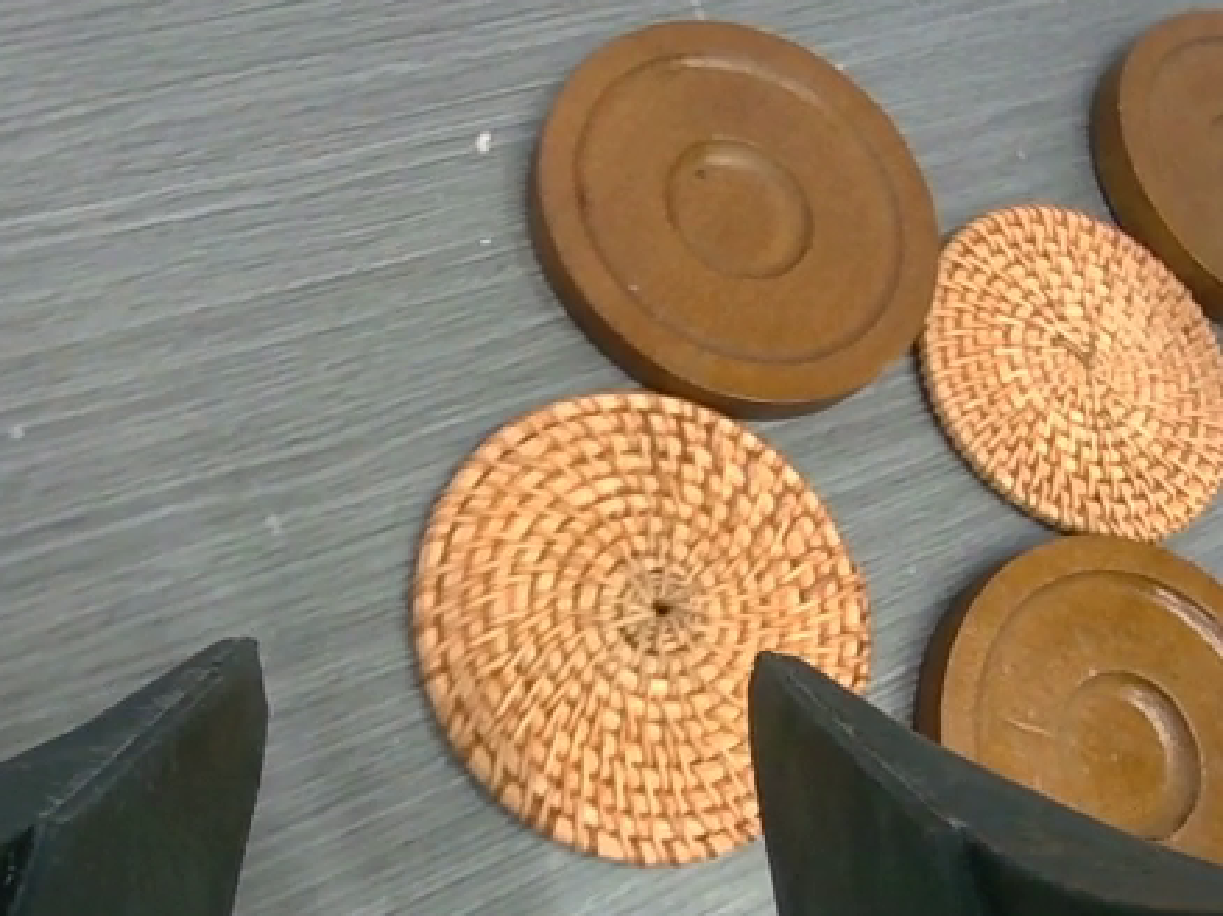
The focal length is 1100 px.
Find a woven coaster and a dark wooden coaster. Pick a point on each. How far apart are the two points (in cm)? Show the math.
Woven coaster: pixel (1073, 370), depth ≈ 29.1 cm
Dark wooden coaster: pixel (1098, 671), depth ≈ 26.5 cm
Difference across the image ≈ 7.8 cm
Depth difference = 29.1 - 26.5 = 2.6 cm
Straight-line distance = √(difference across the image² + depth difference²) = √(7.8² + 2.6²) = 8.2 cm
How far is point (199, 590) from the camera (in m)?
0.23
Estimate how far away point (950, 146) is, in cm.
31.2
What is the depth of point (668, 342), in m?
0.26
